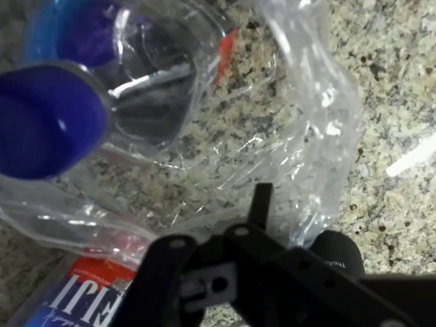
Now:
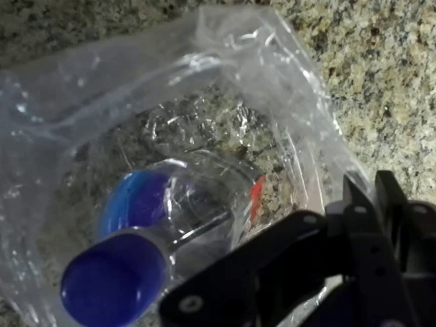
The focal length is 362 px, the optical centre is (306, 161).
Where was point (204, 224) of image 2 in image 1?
[160, 72]
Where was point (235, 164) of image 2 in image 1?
[204, 9]
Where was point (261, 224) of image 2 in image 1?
[228, 87]
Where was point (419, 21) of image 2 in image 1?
out of view
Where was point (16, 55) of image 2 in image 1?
out of view
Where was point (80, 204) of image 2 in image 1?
[10, 29]
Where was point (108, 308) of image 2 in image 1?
[28, 155]
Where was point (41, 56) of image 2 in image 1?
out of view
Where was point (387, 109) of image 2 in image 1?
out of view
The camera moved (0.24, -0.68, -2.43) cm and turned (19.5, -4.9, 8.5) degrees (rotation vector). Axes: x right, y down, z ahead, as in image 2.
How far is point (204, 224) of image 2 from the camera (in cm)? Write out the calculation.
Match in image 1: (160, 72)
Lens distortion: small
Corrected for the turn = (160, 72) rotated by (-19.5, 4.9, -8.5) degrees = (195, 217)
Disparity in x = 195 - 204 = -9 px, too small to triangulate
Estimated depth ≈ 18.1 cm
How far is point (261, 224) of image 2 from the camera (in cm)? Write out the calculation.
Match in image 1: (228, 87)
Lens distortion: small
Corrected for the turn = (228, 87) rotated by (-19.5, 4.9, -8.5) degrees = (260, 221)
Disparity in y = 221 - 224 = -3 px, too small to triangulate
Estimated depth ≈ 30.5 cm
